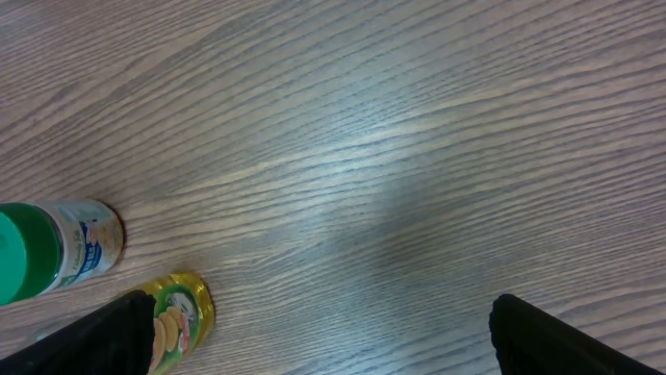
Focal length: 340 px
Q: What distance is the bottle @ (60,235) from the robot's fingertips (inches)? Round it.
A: 9 in.
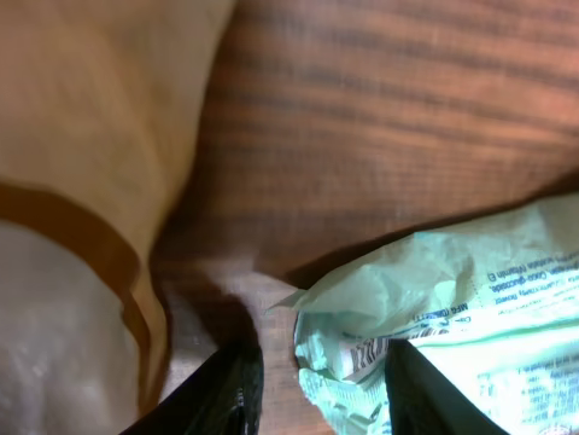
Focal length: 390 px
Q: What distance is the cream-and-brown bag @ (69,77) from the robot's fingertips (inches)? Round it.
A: 3 in.
